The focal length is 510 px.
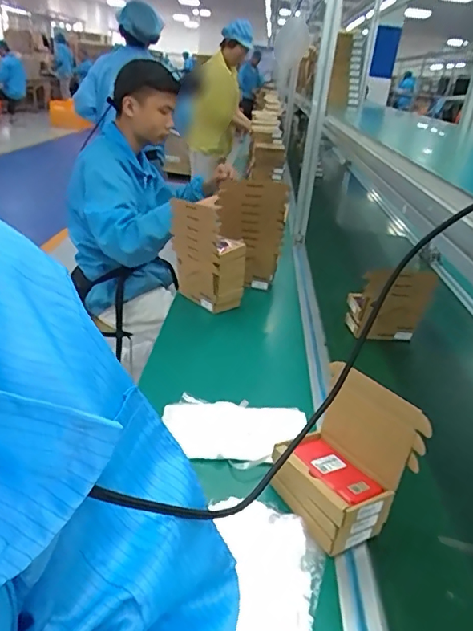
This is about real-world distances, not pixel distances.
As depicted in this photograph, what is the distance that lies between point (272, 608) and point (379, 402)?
0.251m

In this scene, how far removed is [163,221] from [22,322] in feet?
3.955

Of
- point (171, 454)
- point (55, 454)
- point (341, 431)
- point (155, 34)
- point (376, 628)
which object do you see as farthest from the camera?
point (155, 34)

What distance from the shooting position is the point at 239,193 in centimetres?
117.5

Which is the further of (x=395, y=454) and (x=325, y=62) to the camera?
(x=325, y=62)

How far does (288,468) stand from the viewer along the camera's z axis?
61.5 cm

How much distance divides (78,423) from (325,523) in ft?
1.561

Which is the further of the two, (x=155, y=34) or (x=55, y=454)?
(x=155, y=34)

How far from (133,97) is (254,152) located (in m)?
0.932

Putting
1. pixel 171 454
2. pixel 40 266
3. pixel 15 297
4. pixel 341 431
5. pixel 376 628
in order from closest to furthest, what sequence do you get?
pixel 15 297 → pixel 40 266 → pixel 171 454 → pixel 376 628 → pixel 341 431

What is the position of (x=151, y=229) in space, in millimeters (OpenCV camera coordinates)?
(-234, -236, 1389)

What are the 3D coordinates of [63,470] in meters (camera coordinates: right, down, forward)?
(-0.060, 0.054, 0.177)

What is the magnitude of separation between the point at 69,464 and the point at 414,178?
1.683 ft

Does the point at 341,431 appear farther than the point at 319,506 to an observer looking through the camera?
Yes

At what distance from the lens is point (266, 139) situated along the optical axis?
2280 millimetres

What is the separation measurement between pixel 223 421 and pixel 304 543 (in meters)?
0.247

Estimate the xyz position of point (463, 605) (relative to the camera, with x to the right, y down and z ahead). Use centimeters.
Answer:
(24.9, 31.8, 55.7)

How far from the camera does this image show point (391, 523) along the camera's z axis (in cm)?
65.0

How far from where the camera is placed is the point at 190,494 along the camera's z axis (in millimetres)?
303

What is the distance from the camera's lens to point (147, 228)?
4.563 feet

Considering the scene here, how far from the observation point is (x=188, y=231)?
3.540ft

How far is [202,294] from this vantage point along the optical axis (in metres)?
1.137

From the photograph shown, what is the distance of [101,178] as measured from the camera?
4.722 ft
